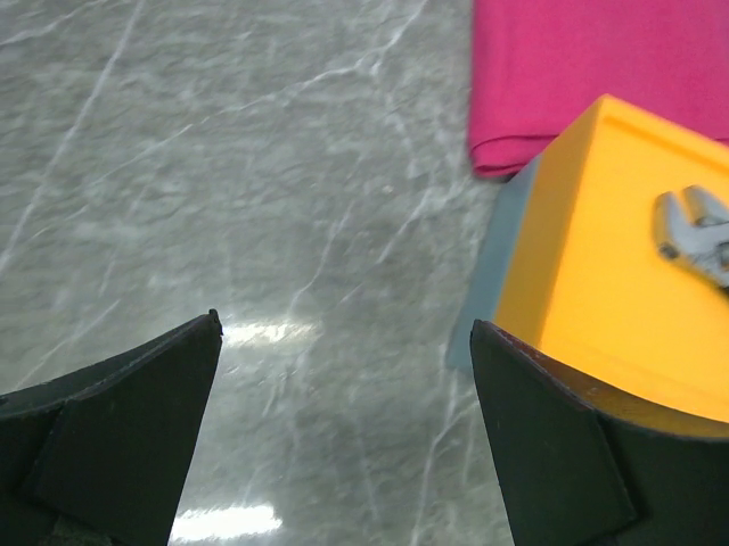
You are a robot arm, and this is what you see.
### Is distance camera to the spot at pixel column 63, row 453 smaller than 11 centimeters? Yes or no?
Yes

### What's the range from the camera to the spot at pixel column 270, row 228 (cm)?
36.7 centimeters

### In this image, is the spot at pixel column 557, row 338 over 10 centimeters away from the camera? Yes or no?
Yes

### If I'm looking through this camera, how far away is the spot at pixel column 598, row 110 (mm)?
257 millimeters

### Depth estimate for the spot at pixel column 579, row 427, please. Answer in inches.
3.0 inches

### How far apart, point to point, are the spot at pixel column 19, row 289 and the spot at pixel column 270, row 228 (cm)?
19.2 centimeters

